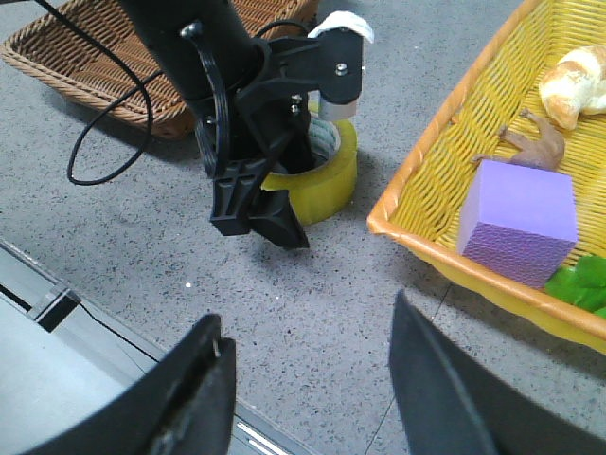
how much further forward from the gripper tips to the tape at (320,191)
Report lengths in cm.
26.1 centimetres
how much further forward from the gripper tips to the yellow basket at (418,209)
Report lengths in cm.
22.5 centimetres
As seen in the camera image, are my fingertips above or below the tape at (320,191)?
Below
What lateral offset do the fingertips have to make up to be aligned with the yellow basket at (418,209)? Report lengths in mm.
82 millimetres right
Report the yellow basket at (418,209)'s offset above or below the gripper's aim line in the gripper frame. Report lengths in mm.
44 millimetres down
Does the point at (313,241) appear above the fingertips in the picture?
Yes
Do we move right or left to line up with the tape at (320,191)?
Right
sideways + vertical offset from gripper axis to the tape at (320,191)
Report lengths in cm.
1.1 centimetres right and 4.2 centimetres down
